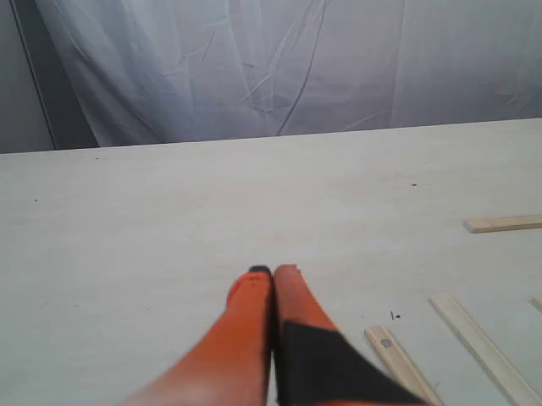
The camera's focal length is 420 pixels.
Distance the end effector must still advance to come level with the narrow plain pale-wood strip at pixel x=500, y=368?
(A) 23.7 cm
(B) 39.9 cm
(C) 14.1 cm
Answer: (C) 14.1 cm
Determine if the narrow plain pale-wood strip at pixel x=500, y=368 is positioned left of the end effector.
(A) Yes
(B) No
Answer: (B) No
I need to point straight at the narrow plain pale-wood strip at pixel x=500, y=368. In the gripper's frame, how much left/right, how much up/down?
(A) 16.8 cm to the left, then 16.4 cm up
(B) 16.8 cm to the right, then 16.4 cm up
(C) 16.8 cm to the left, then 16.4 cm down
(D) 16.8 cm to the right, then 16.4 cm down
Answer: (D) 16.8 cm to the right, then 16.4 cm down
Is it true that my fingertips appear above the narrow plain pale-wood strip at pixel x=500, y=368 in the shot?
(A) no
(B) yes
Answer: (B) yes
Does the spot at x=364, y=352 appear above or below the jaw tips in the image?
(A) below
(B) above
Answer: (A) below
